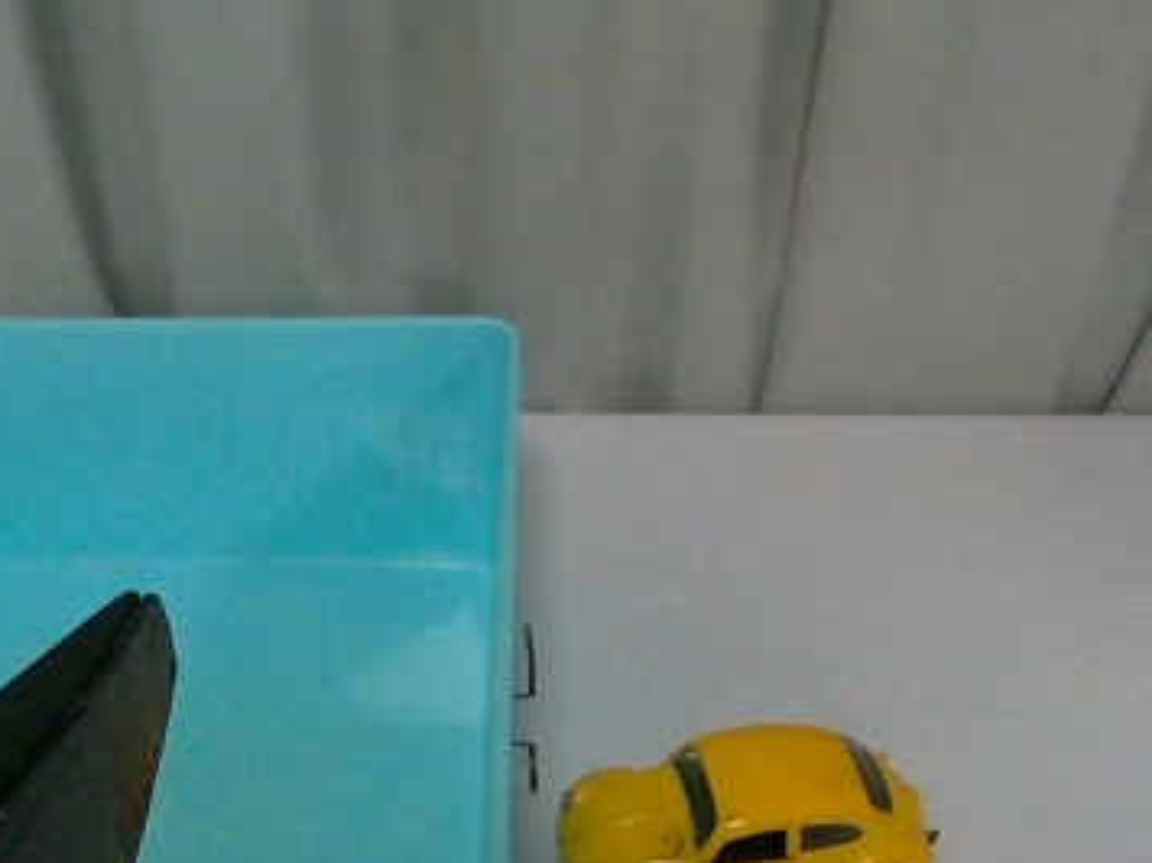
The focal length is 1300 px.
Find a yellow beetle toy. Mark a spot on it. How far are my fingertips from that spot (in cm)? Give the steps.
Where the fingertips would meet: pixel (667, 603), depth ≈ 10.2 cm
Yellow beetle toy: pixel (744, 832), depth ≈ 34.3 cm
Ahead = object depth − fingertip depth = 34.3 − 10.2 = 24.1 cm
Right of the fingertips ≈ 4.2 cm
Down from the fingertips ≈ 11.2 cm
Straight-line distance = √(ahead² + right² + down²) = √(24.1² + 4.2² + 11.2²) = 26.9 cm
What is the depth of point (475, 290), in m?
0.539
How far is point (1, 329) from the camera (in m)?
0.433
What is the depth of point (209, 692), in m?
0.428
